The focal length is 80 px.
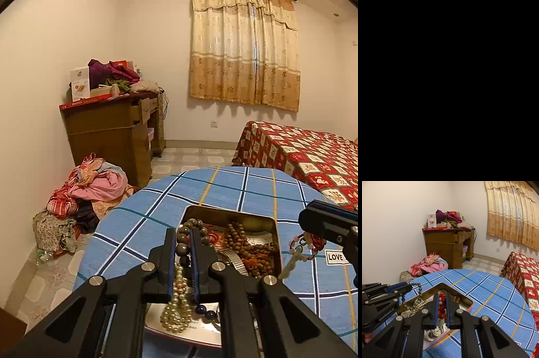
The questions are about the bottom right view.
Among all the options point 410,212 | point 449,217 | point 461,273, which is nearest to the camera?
point 461,273

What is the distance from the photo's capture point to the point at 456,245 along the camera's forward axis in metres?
1.196

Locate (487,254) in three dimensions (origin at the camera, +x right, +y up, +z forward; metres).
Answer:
(1.003, 0.393, 2.042)

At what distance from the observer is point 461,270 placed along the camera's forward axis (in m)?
0.452

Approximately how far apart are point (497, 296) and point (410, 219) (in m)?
1.330

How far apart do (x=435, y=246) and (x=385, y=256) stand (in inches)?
31.14

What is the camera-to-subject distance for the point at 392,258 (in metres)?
0.918

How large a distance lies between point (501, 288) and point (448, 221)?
4.447 ft

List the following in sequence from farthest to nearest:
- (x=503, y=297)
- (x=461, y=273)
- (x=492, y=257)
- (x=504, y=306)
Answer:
(x=492, y=257), (x=461, y=273), (x=503, y=297), (x=504, y=306)

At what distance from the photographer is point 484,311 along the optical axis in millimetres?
233

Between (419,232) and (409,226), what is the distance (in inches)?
8.69

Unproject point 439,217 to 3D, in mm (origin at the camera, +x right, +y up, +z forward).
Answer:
(-155, 855, 1174)

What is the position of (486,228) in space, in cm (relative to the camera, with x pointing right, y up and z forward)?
(90.5, 100.1, 173.7)

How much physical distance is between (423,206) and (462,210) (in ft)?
3.706

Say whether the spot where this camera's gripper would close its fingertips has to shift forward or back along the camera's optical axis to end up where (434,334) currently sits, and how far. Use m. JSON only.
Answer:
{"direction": "forward", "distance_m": 0.032}

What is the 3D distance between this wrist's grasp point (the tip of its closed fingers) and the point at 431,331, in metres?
0.122

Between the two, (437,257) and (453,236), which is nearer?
(453,236)

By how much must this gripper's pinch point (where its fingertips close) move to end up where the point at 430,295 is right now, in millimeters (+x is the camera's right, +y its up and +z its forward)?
(-58, -52, 166)

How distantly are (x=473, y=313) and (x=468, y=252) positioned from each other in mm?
1809

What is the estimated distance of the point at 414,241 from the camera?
1.181m

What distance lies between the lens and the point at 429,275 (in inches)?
15.89

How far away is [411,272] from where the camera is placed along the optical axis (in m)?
1.097

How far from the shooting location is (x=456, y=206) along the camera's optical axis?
1.767 meters

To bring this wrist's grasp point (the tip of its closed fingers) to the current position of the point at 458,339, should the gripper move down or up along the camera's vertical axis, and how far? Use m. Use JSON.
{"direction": "down", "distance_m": 0.137}

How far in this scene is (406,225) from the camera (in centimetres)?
94.1

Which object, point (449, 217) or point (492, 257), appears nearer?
point (449, 217)

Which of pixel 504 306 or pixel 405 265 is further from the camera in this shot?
pixel 405 265
